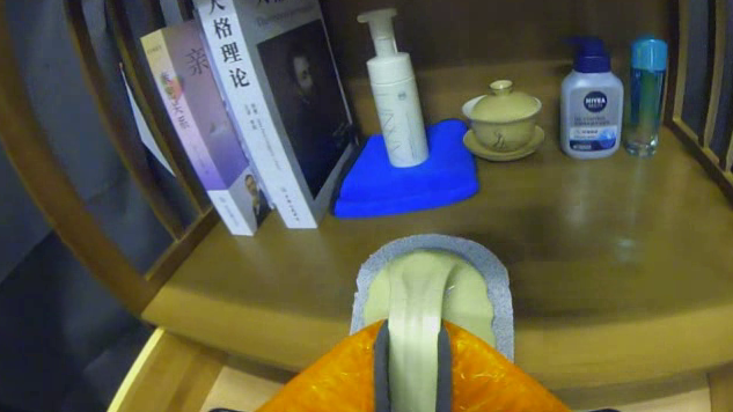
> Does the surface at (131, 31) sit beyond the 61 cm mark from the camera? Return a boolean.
false
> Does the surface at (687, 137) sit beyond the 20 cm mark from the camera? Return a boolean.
true
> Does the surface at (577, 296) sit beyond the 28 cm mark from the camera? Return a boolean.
false
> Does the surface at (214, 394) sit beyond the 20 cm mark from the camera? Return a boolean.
true
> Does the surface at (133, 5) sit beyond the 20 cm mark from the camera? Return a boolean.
true
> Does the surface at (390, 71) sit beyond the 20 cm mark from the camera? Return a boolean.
true
